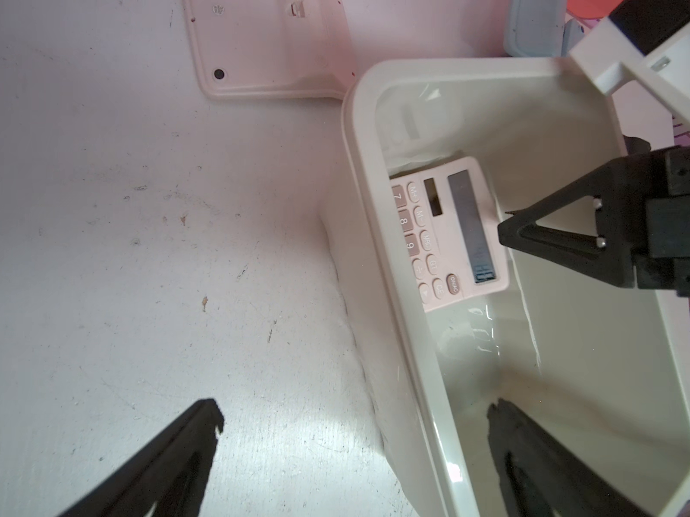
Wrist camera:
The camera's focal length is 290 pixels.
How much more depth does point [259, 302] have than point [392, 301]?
4.2 inches

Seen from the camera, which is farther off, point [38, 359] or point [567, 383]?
Point [567, 383]

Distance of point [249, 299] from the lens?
9.4 inches

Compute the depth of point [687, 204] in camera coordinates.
5.5 inches

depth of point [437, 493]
5.6 inches

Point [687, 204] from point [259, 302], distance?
10.5 inches

